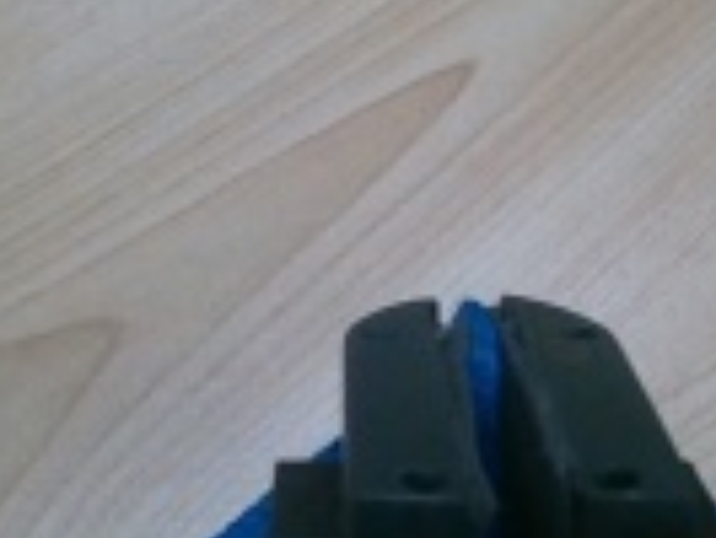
Input: Please tell me the depth of the spot at pixel (427, 228) as seen from the camera. Round it.
Output: The spot at pixel (427, 228) sits about 18 centimetres away.
Input: What distance separates the spot at pixel (654, 56) from the camera? Round it.
Output: The spot at pixel (654, 56) sits about 20 centimetres away.
Input: What distance separates the spot at pixel (654, 56) from the spot at pixel (148, 266)? Round it.
Output: roughly 9 centimetres
Input: Depth to the spot at pixel (223, 228), please. Round it.
Output: 17 centimetres, roughly.
Input: In this picture, how far from the camera is the spot at pixel (131, 476)? Round it.
Output: 15 centimetres.
